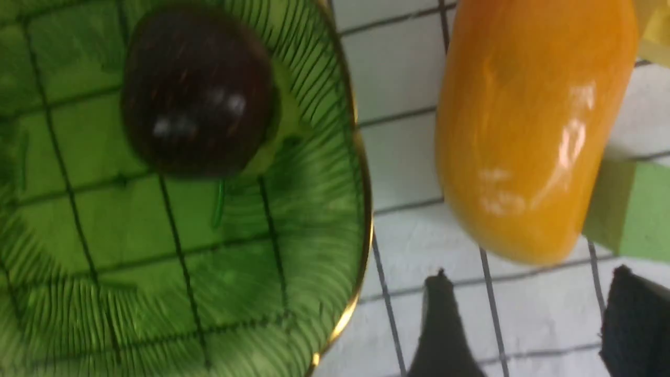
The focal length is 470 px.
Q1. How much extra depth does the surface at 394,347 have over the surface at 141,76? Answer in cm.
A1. 7.8 cm.

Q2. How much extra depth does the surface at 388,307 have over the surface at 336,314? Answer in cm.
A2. 3.3 cm.

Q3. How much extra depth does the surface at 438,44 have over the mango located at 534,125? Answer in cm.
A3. 5.2 cm.

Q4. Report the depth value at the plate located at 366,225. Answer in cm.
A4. 19.3 cm.

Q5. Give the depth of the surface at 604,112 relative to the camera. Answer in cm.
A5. 17.0 cm.

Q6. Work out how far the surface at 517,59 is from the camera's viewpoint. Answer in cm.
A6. 16.7 cm.

